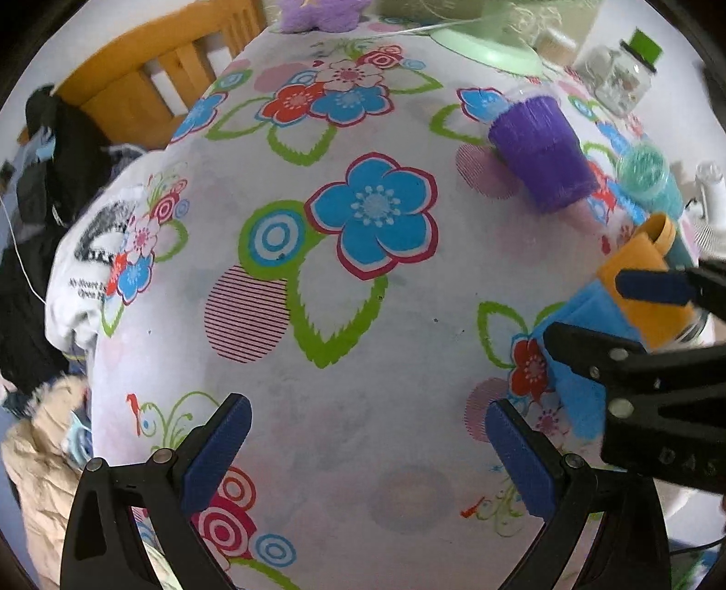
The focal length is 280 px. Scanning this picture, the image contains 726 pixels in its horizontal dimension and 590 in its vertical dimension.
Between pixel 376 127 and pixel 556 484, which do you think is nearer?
pixel 556 484

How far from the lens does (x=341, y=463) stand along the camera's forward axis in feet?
0.441

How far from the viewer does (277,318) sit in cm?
15.8

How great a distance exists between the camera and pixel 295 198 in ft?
0.595

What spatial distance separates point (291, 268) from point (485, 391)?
13.6 centimetres

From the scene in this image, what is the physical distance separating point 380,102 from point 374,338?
0.678 ft

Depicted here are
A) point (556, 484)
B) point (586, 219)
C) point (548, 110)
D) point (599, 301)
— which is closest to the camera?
point (556, 484)

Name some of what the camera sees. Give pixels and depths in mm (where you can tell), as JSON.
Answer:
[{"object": "wooden chair", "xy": [149, 87]}, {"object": "blue cup", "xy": [584, 401], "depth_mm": 101}]

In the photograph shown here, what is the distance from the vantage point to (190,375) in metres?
0.148

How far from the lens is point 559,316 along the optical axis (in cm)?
11.6

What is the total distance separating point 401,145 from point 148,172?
24.0 cm

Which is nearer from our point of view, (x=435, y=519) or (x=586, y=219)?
(x=435, y=519)

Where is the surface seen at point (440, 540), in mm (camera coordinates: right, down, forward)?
(47, 147, 118)

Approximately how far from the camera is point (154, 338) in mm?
154

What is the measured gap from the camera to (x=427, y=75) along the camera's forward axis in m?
0.230

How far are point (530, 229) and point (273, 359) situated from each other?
19.2 centimetres

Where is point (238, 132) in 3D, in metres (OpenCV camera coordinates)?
(-0.111, -0.148, 0.205)

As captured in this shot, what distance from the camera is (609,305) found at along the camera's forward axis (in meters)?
0.102
